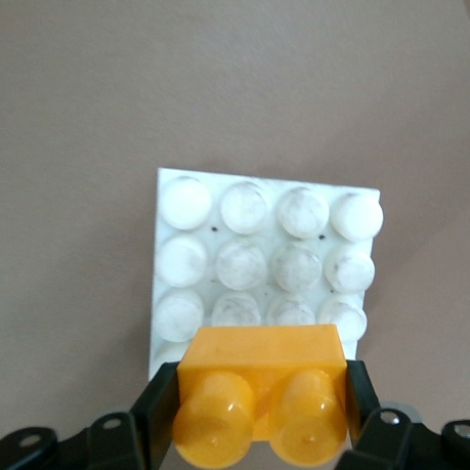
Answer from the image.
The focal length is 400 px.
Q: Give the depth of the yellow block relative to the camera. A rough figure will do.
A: 14 cm
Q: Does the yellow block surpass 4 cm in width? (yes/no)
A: yes
